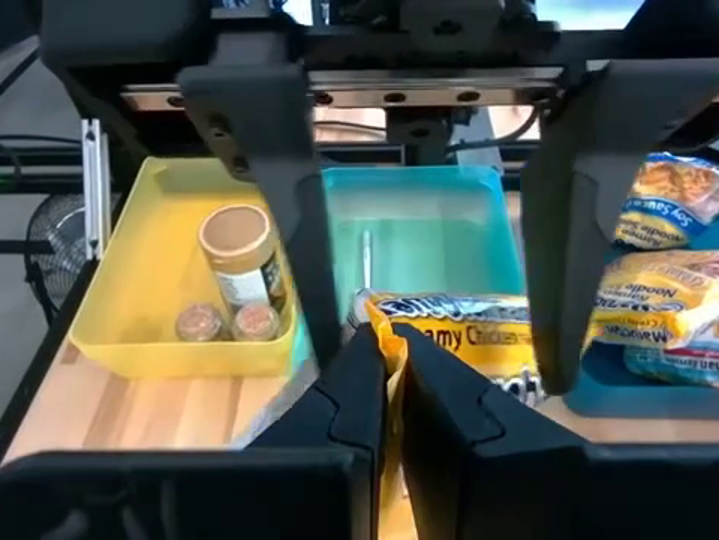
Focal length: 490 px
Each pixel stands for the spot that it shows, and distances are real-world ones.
distance the point at (198, 42) to the point at (42, 263):
128cm
distance the point at (617, 332) to the point at (330, 302):
34cm
distance the point at (716, 158) to the point at (647, 83):
59cm
farther item, the point at (198, 42) vs the point at (617, 332):
The point at (617, 332)
farther from lens, the point at (668, 113) or the point at (716, 158):
The point at (716, 158)
the point at (330, 302) depth (from camera):
12cm
